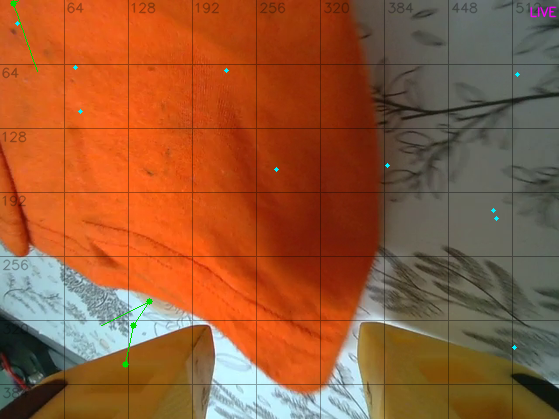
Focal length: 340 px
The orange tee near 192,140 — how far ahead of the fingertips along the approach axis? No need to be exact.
3cm.
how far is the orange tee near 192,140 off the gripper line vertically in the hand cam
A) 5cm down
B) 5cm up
B
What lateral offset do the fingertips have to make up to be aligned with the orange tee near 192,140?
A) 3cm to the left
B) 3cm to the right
A
